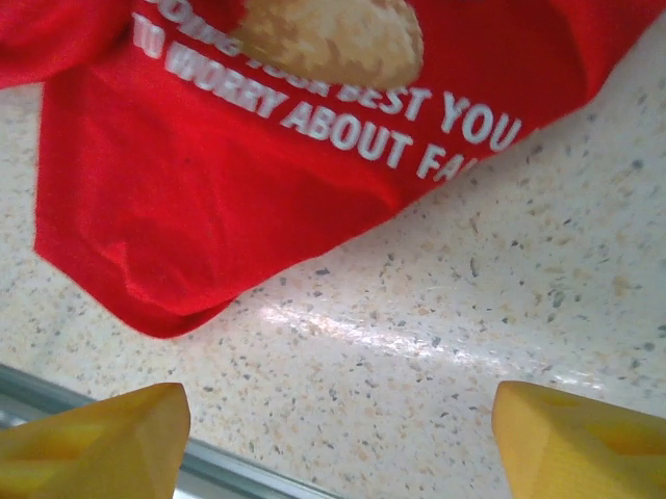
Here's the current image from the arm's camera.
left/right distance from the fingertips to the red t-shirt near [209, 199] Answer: 1.9 inches to the left
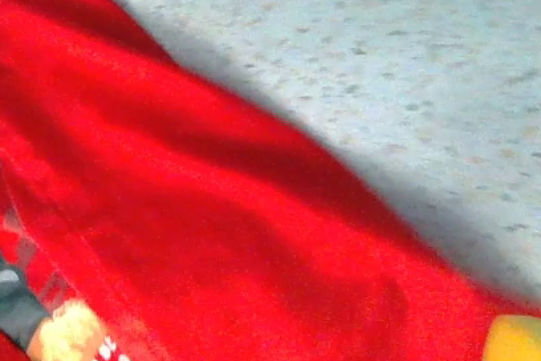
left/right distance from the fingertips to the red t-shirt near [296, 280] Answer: 1.0 inches to the right
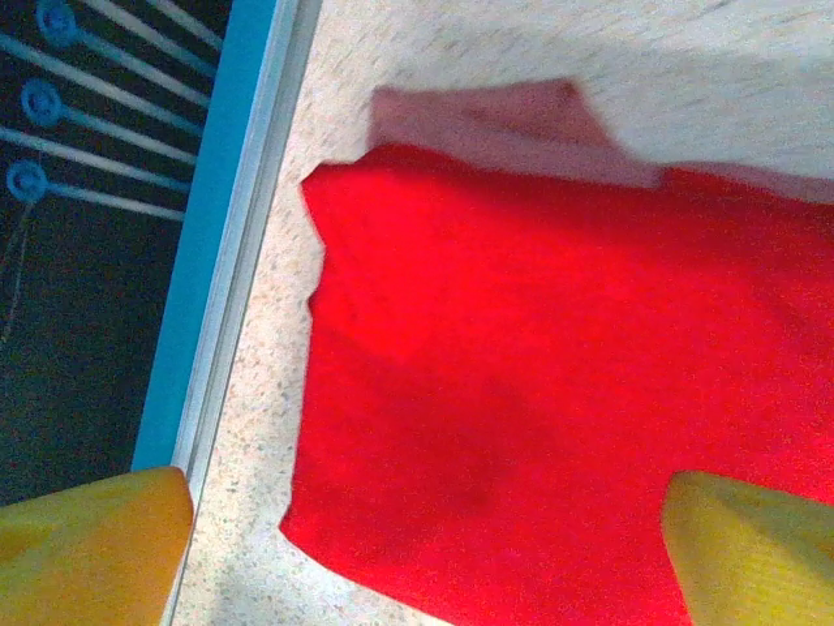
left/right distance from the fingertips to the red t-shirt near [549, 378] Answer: 1.6 inches to the right
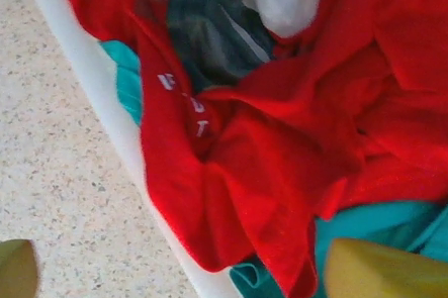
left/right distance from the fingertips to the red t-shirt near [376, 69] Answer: 3.6 inches to the right
